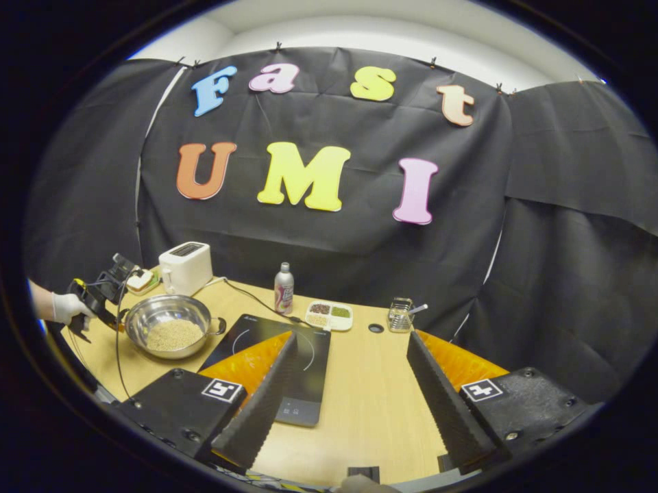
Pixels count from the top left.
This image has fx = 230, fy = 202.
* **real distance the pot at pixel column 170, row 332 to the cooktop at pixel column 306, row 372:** 40.1 centimetres
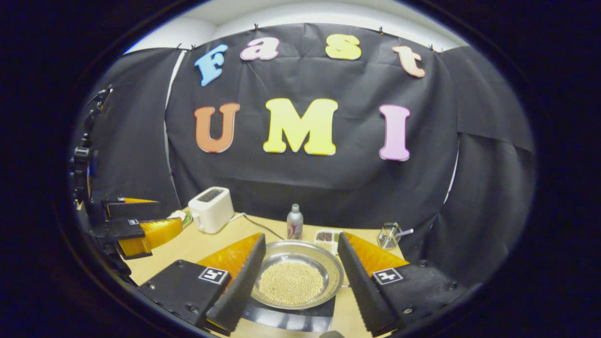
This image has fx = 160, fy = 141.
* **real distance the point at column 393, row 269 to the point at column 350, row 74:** 85.3 centimetres
